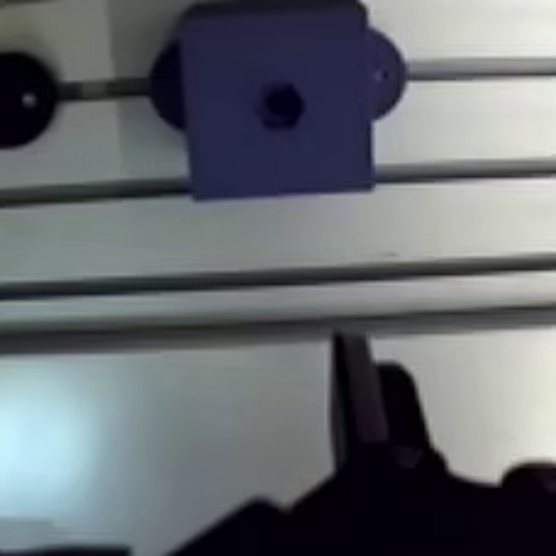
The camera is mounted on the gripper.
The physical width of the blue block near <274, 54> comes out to 2.9 inches.
